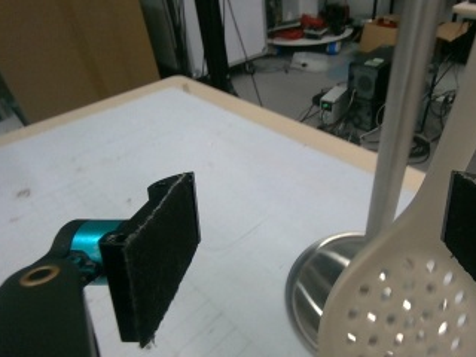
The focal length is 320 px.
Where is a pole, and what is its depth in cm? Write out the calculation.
Position in the image: (399, 125)
Endpoints: (385, 116), (415, 121)
Size in pixels = √((415 − 385)² + (121 − 116)²) = 30 px
Actual size ≈ 1.6 cm
Distance = focal length × actual size ÷ size in pixels = 320 × 1.6 ÷ 30 = 17.1 cm
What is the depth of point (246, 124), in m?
0.564
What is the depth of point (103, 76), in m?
1.776
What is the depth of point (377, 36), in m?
2.469
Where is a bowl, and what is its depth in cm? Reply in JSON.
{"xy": [314, 280], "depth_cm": 30.4}
